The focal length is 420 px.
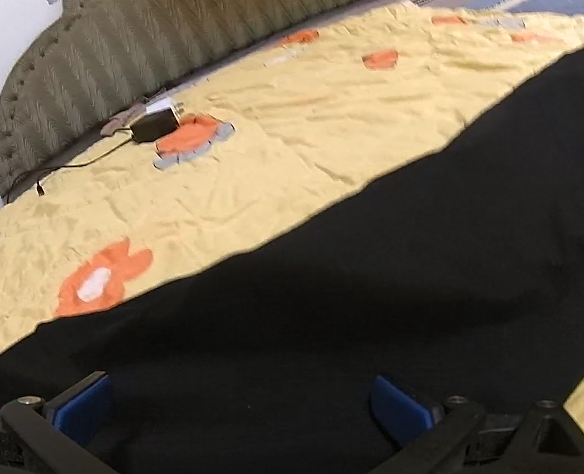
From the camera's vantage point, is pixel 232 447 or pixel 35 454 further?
pixel 232 447

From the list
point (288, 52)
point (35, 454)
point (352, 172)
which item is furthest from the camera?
point (288, 52)

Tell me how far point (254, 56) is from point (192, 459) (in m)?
0.808

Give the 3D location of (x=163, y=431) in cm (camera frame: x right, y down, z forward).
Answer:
(-4.6, 7.2, 13.5)

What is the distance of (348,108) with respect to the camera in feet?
1.295

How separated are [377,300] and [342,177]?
16.1 cm

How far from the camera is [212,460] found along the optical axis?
0.127 m

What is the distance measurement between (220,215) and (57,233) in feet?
0.734

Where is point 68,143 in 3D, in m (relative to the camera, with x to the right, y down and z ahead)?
(-0.587, -0.263, 0.976)

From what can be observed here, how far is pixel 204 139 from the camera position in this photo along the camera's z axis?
0.465m

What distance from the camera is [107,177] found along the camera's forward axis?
0.493 meters

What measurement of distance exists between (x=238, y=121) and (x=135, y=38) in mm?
754

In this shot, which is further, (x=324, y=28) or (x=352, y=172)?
(x=324, y=28)

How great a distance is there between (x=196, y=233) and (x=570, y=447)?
0.273 meters

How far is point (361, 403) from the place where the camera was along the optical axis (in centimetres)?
13.1

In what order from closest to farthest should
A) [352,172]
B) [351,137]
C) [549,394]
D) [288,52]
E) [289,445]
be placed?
1. [549,394]
2. [289,445]
3. [352,172]
4. [351,137]
5. [288,52]

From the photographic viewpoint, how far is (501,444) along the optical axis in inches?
3.19

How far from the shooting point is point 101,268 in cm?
30.4

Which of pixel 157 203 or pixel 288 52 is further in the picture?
pixel 288 52

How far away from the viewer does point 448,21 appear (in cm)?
63.7

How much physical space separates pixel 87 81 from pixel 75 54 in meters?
0.083

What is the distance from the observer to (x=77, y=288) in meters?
0.294

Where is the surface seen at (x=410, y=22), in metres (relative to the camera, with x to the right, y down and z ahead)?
(0.241, -0.423, 0.718)
